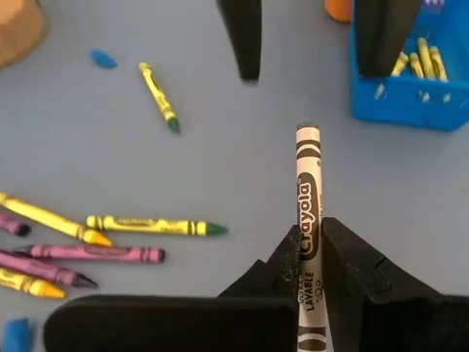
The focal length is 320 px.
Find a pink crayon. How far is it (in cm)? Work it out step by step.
Location: (135, 254)
Edge pixels: (15, 251), (164, 255)
Span in pixels = sqrt((164 - 15)**2 + (255 - 251)**2) = 149 px
True span ~ 9.2 cm
Depth = focal length * true span / span in pixels = 320 * 9.2 / 149 = 19.8 cm
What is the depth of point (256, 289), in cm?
6.0
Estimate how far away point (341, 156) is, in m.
0.248
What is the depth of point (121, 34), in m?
0.324
